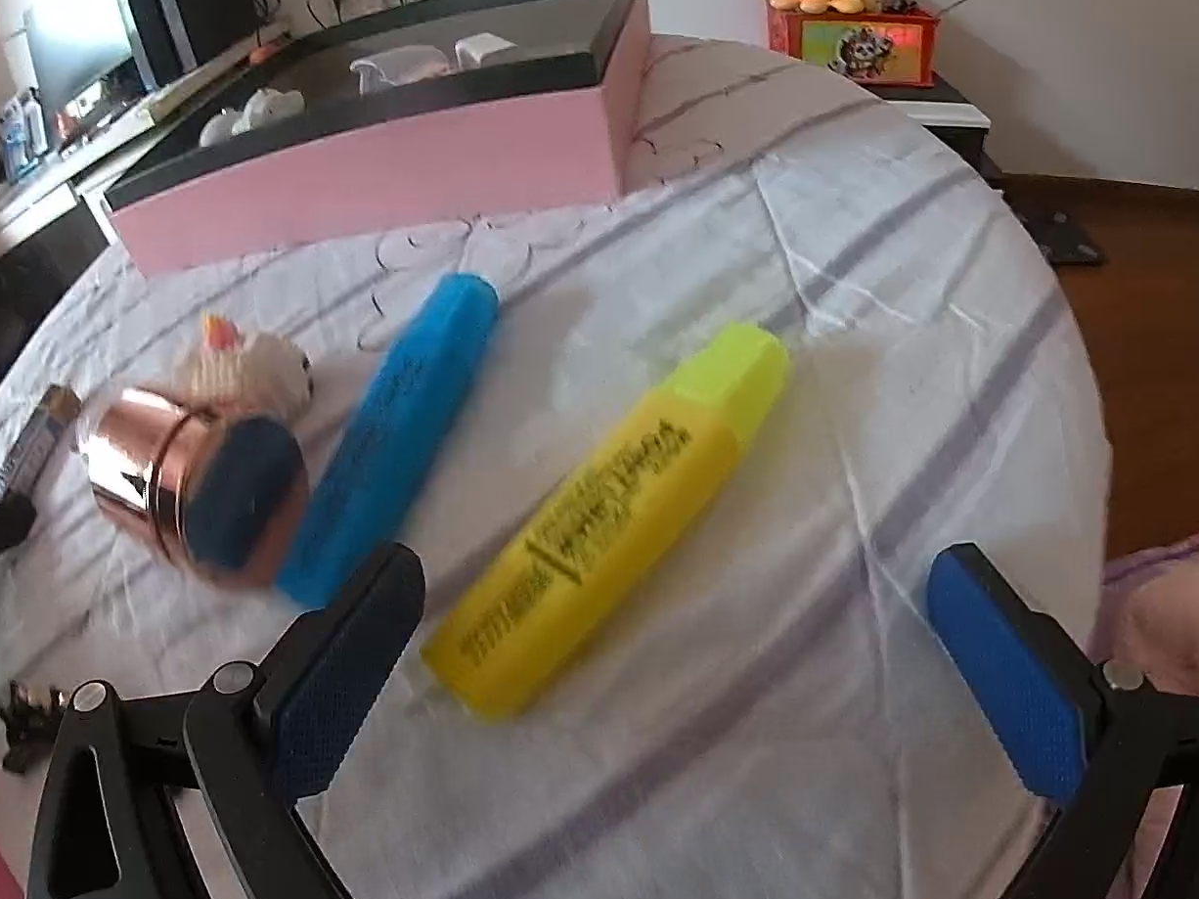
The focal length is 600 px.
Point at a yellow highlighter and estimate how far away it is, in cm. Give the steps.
Location: (616, 521)
Edges: (568, 476), (664, 560)
Size in pixels = sqrt((664 - 568)^2 + (560 - 476)^2) = 128 px
True size ≈ 2.5 cm
Distance from the camera = focal length * true size / size in pixels = 600 * 2.5 / 128 = 11.7 cm
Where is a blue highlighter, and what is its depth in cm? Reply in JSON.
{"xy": [401, 433], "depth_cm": 13.2}
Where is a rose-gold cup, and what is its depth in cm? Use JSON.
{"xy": [196, 492], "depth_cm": 9.8}
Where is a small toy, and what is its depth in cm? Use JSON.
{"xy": [244, 365], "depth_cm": 14.1}
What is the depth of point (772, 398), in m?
0.14
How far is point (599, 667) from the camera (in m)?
0.10
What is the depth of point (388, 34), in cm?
36.3
